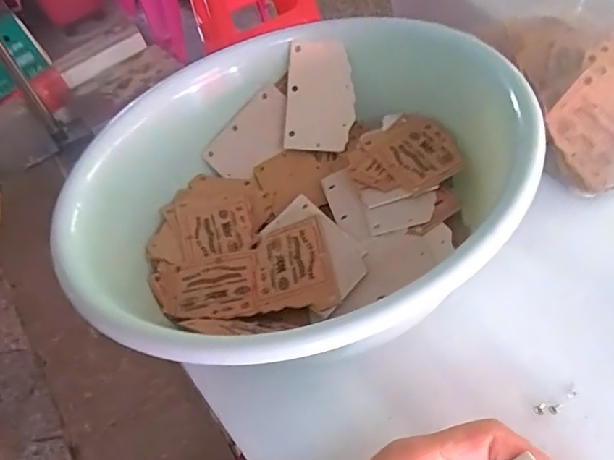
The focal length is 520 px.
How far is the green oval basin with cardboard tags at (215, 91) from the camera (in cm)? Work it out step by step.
Edges: (51, 247), (545, 139)
Actual span ≈ 34.6 cm
Apparent span = sqrt((545 - 51)^2 + (247 - 139)^2) = 506 px
Distance = focal length * actual span / apparent span = 520 * 34.6 / 506 = 35.6 cm
